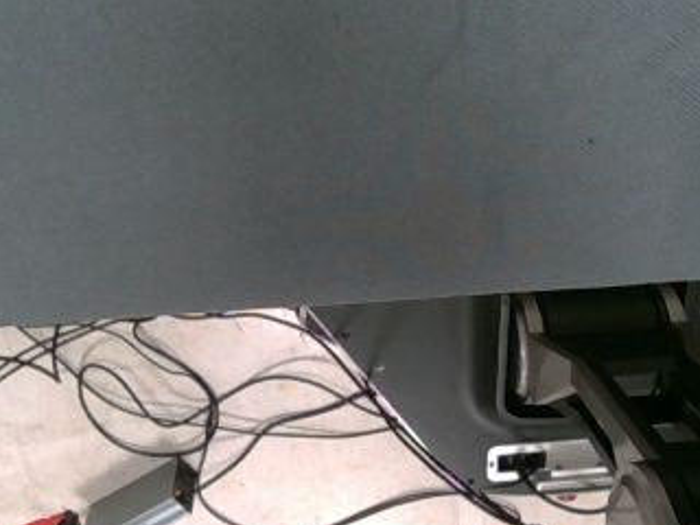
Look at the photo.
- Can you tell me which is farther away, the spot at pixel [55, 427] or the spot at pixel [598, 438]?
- Farther: the spot at pixel [55, 427]
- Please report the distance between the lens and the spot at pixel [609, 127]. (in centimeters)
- The spot at pixel [609, 127] sits about 21.6 centimetres away.
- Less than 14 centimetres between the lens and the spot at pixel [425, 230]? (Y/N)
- N.
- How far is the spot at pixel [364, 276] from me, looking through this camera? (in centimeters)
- Around 23.2 centimetres.
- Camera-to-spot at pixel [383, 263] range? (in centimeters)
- About 23.0 centimetres.
